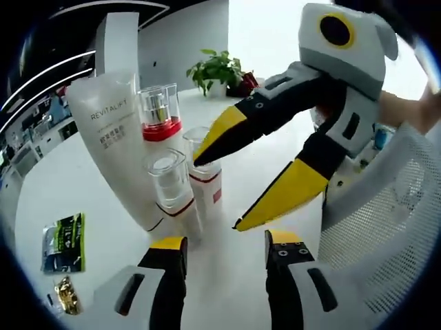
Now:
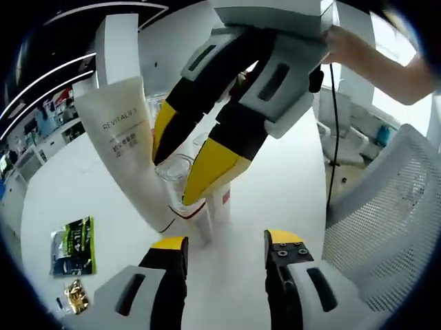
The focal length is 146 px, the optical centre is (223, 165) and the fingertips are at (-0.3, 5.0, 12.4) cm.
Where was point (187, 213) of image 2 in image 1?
[173, 210]
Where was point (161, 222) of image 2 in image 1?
[149, 220]
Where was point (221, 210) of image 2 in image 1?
[212, 208]
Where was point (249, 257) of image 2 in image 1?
[243, 257]
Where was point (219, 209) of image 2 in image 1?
[210, 207]
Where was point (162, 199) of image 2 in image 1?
[150, 195]
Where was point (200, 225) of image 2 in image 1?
[188, 223]
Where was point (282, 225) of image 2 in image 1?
[277, 226]
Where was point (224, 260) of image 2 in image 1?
[217, 260]
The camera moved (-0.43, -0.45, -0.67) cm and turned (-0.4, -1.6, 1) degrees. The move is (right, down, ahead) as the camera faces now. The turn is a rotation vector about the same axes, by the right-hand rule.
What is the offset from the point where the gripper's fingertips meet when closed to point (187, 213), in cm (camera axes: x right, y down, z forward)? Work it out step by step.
Match in image 1: (173, 210)
Lens distortion: small
Without the rotation = (173, 210) rotated by (0.4, 1.6, -1) degrees = (178, 209)
Disparity in x = 178 − 187 = -9 px, too small to triangulate
Depth ≈ 11.8 cm
Right of the camera ≈ -3.1 cm
Down from the camera ≈ 4.2 cm
Offset = (right, down, depth) − fingertips = (-3.1, 4.2, 11.8) − (-0.3, 5.0, 12.4) = (-2.8, -0.8, -0.6) cm
Is that point where the fingertips would close? maybe
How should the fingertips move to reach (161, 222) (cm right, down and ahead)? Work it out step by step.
Match in image 1: (149, 220)
Lens distortion: too large to triangulate
Depth ≈ 14.0 cm
Right of the camera ≈ -6.7 cm
Down from the camera ≈ 6.2 cm
Offset = (right, down, depth) − fingertips = (-6.7, 6.2, 14.0) − (-0.3, 5.0, 12.4) = (-6.4, 1.2, 1.6) cm
Is that point where the fingertips would close? no
